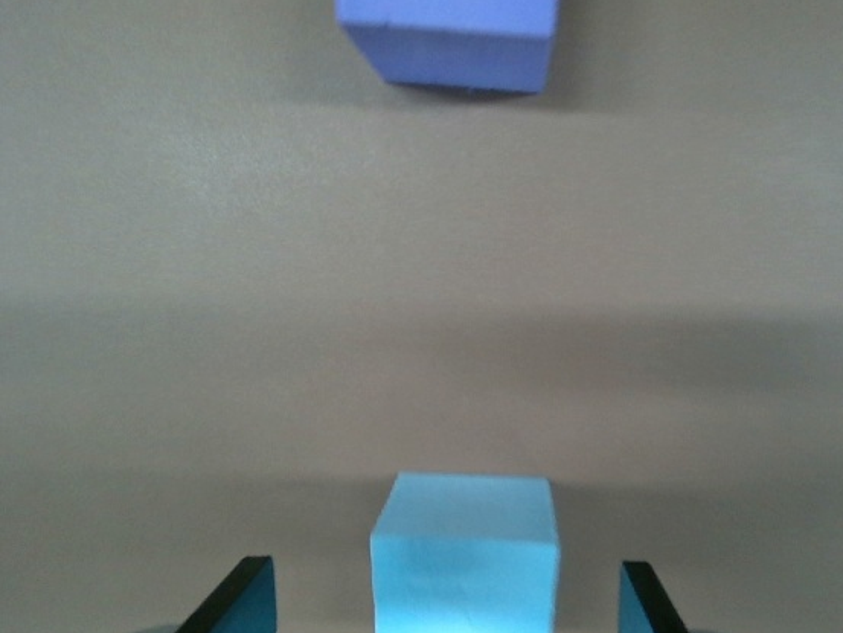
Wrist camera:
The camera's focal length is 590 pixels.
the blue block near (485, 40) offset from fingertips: right by 1 cm, then up by 15 cm, then forward by 2 cm
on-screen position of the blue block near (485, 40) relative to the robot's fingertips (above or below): above
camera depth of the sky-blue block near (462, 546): 19 cm
